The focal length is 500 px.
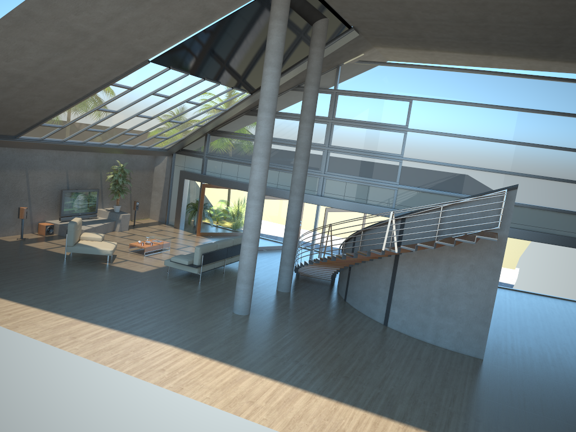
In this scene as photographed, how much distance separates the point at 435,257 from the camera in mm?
10614

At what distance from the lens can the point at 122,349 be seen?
8.49m

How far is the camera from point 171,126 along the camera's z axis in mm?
16548

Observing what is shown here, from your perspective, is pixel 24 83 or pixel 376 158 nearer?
pixel 24 83

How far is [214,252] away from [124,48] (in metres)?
5.55

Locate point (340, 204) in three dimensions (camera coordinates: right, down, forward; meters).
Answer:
(1.68, -0.37, 16.13)

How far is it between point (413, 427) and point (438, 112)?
10.4 meters

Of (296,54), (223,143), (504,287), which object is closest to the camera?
(296,54)

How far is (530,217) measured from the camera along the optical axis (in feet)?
48.7

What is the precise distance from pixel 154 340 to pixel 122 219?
9.41 metres

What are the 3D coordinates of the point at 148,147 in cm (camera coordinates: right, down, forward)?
(-503, -247, 1801)

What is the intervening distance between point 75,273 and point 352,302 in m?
6.92

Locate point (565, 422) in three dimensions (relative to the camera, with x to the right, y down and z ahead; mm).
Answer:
(4470, 3326, 8049)

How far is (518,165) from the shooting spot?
1476cm

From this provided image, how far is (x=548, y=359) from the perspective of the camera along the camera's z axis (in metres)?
10.8

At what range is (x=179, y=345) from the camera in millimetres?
8932

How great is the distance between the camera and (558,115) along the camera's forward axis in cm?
1436

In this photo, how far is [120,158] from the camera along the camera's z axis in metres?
18.6

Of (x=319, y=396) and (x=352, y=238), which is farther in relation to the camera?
(x=352, y=238)

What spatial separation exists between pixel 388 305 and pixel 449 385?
281 cm

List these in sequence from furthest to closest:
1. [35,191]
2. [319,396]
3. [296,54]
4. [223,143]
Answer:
[223,143] > [35,191] > [296,54] > [319,396]

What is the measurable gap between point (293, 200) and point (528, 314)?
751 centimetres

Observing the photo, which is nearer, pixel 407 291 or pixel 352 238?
pixel 407 291
